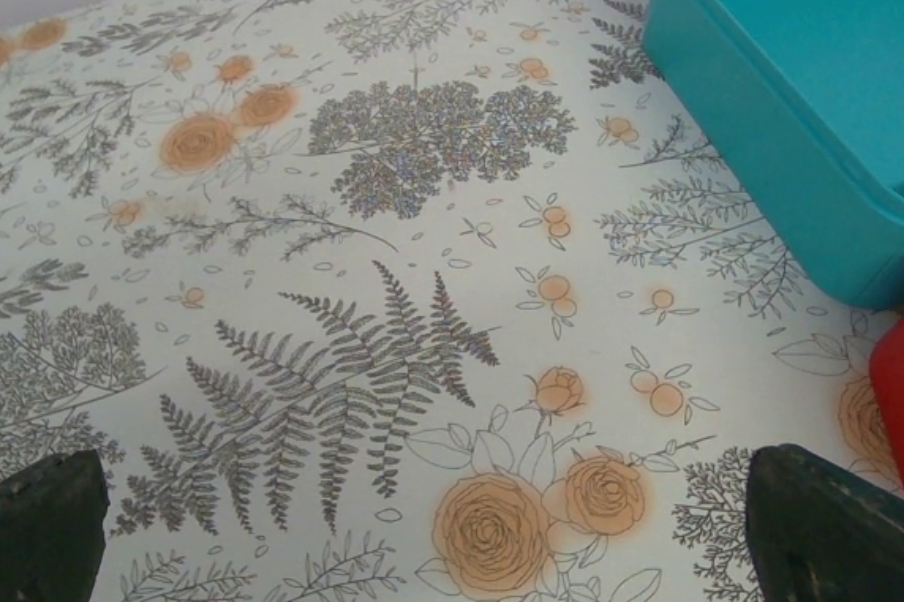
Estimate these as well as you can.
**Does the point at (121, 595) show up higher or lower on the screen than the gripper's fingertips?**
Lower.

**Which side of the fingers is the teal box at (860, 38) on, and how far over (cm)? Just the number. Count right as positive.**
+21.7

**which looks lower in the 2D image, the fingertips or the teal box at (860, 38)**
The fingertips.

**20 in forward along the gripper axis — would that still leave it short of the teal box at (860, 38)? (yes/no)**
No.

